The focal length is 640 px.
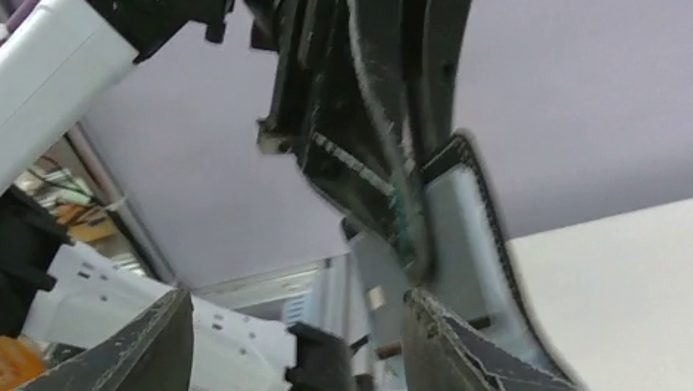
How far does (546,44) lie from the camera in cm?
67.4

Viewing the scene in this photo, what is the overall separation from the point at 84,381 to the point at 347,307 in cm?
67.1

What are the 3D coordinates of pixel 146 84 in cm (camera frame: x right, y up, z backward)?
(-22.6, 12.5, -70.9)

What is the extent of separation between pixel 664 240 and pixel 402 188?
0.54 metres

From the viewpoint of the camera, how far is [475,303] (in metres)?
0.22

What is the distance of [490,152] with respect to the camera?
74.5cm

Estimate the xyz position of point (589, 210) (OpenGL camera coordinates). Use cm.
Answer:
(29.0, -2.0, -78.5)

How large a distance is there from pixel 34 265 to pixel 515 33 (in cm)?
50.5

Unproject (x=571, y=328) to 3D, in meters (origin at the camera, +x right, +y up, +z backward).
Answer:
(0.217, -0.130, -0.626)

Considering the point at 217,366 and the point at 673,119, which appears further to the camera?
the point at 673,119

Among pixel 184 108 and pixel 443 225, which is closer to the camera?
pixel 443 225

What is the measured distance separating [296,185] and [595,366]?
0.39 metres

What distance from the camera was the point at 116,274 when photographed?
45.5 cm

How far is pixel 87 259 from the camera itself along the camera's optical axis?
448 mm

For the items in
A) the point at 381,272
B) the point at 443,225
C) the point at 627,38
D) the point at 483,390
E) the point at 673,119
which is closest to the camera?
the point at 483,390

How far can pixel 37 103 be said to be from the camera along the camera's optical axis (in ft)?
1.13

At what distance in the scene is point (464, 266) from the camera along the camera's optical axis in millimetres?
225

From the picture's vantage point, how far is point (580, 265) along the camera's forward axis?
69.0 centimetres

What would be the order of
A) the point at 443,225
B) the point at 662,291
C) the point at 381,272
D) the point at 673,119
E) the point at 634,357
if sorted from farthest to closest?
the point at 673,119 > the point at 662,291 > the point at 634,357 > the point at 381,272 > the point at 443,225

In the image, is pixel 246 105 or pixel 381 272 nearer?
pixel 381 272

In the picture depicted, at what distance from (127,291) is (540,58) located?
0.48 metres

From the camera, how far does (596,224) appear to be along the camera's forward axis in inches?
28.94

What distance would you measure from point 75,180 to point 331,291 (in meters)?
0.34
